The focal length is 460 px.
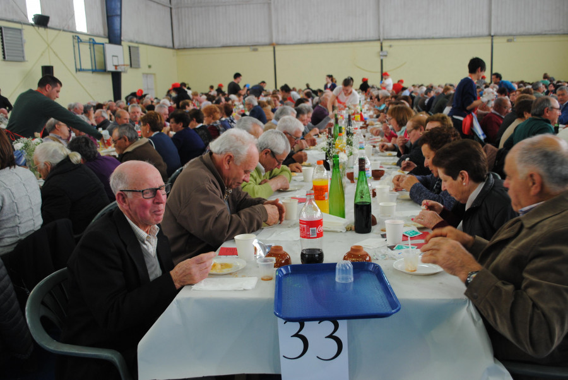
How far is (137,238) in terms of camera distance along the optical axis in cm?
171

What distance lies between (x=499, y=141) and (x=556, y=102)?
1.32m

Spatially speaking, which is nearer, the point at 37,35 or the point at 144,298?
the point at 144,298

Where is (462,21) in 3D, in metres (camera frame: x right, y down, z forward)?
(6.70, -6.30, 17.22)

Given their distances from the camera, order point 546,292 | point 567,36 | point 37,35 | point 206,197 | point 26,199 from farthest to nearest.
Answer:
point 567,36 → point 37,35 → point 26,199 → point 206,197 → point 546,292

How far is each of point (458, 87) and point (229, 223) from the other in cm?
483

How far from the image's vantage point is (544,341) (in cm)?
124

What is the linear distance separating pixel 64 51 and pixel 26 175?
10239 mm

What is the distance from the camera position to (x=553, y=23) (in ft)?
55.9

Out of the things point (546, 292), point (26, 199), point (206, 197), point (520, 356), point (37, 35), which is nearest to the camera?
point (546, 292)

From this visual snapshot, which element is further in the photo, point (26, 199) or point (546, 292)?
point (26, 199)

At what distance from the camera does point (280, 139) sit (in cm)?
312

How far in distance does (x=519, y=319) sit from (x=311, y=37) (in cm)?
1776

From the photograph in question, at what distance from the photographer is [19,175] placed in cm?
270

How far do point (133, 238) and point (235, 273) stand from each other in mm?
398

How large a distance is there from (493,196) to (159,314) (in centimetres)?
149

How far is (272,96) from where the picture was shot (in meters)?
11.8

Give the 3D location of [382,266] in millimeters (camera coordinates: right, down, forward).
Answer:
(378, 293, 1760)

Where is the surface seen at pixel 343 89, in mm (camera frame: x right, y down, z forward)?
(1227, -2071, 9461)

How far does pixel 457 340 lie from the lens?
1438 millimetres

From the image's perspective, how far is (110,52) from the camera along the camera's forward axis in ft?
43.3

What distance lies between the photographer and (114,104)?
1060 centimetres

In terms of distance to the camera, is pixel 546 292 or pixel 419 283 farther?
pixel 419 283
